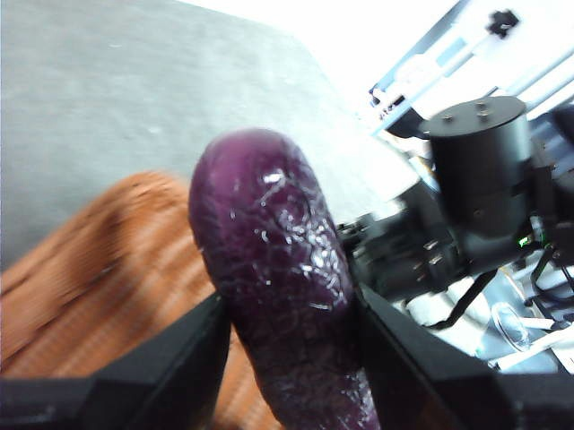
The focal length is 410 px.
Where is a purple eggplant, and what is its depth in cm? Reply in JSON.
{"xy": [262, 223], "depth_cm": 10.5}
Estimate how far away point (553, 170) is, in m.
0.258
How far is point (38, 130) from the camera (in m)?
0.404
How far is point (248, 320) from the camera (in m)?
0.114
